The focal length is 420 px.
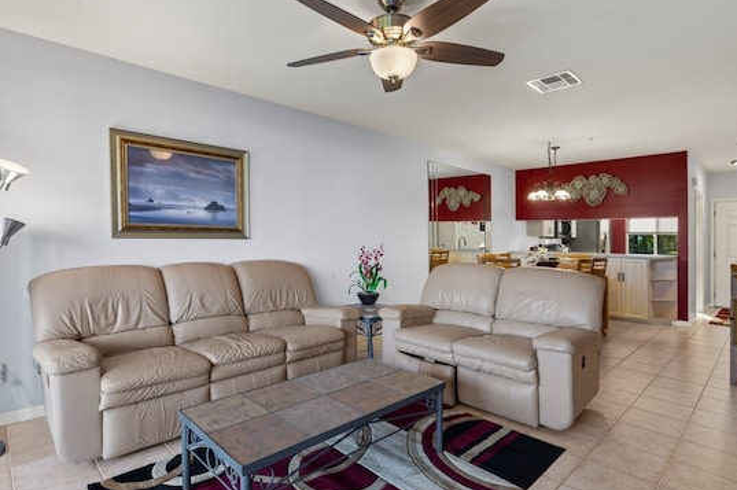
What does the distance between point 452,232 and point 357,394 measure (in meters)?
4.64

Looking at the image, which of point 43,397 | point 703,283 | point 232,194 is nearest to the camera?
point 43,397

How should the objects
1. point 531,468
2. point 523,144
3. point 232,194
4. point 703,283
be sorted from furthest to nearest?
1. point 703,283
2. point 523,144
3. point 232,194
4. point 531,468

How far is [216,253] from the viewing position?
12.2ft

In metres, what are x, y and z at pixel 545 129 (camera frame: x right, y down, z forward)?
(2.12, -1.39, 5.03)

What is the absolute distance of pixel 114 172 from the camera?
10.2ft

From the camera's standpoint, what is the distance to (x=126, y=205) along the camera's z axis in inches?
125

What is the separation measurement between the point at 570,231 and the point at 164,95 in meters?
6.79

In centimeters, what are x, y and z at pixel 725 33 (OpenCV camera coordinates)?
(225, -134, 266)

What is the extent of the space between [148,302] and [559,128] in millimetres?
4669

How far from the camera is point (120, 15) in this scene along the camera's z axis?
2.47 m

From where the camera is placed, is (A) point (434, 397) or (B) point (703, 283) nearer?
(A) point (434, 397)

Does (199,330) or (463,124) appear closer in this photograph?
(199,330)

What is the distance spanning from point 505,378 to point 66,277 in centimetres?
297

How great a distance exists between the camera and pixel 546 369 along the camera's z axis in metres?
2.65

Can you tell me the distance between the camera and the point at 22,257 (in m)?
2.74

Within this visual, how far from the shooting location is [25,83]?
274 cm

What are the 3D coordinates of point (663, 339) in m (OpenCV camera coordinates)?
(3.63, 1.16, 5.21)

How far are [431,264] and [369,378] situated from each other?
3.82 m

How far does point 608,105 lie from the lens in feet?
13.4

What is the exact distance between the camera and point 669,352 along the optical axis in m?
4.63

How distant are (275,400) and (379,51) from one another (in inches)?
73.2

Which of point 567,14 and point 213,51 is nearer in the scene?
point 567,14
